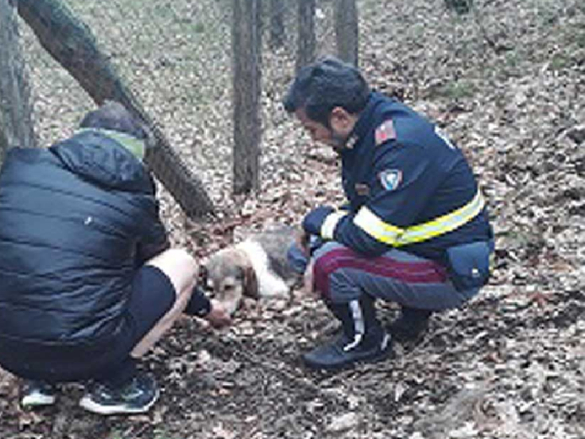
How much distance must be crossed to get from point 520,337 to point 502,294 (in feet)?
1.92

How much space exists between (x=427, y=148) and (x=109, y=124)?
1429 millimetres

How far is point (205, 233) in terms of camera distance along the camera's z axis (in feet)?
19.5

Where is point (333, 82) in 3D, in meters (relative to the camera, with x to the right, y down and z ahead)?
(0.19, -0.62, 3.87)

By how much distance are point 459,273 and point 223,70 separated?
8573 mm

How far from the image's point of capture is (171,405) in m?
3.99

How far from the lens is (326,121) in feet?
13.0

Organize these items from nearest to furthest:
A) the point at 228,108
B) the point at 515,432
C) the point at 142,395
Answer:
the point at 515,432 → the point at 142,395 → the point at 228,108

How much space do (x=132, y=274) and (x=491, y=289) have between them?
6.80 ft

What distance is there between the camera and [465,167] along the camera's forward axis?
13.2 feet

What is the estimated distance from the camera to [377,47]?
492 inches

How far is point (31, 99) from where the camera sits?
13.0 feet

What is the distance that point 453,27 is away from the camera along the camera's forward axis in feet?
40.2

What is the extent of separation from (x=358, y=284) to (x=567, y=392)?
1047mm

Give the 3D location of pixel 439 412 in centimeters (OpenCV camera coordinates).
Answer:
(61, 80, 357)

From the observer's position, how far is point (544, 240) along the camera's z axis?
5273mm

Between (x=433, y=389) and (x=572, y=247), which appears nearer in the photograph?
(x=433, y=389)

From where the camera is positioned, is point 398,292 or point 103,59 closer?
point 398,292

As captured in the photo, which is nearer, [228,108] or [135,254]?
[135,254]

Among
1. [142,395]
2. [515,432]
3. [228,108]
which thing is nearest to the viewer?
[515,432]

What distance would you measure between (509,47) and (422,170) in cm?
691

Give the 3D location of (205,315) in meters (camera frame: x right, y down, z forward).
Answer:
(-0.45, 0.50, 4.38)

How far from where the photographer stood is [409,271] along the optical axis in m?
3.99
